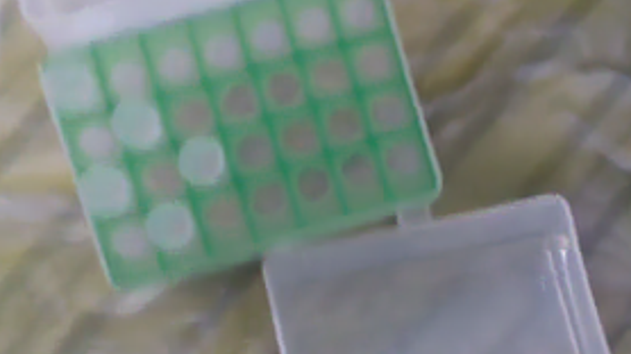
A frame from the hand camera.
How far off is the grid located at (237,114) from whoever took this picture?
14.1 in

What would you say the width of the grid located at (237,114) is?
3.2 in

